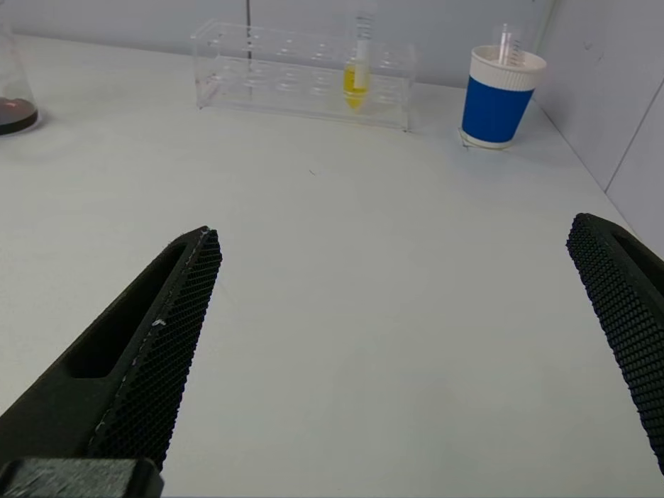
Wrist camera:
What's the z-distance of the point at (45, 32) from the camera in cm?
66.6
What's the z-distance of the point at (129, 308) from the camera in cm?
9.5
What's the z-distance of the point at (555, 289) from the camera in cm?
32.7
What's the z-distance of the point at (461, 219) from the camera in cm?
39.0
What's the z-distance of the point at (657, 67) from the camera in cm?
38.8
